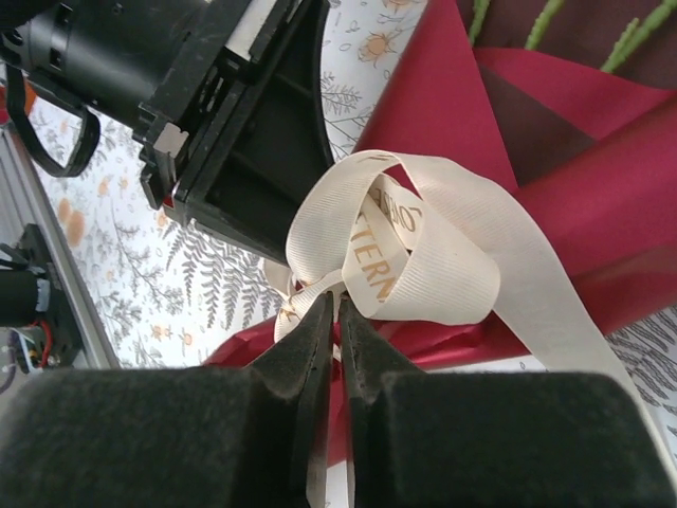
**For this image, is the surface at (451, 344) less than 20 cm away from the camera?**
Yes.

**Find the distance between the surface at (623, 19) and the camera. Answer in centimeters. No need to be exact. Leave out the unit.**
17

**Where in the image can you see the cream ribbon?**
(444, 243)

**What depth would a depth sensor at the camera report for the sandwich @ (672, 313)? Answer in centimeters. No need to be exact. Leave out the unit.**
Not in frame.

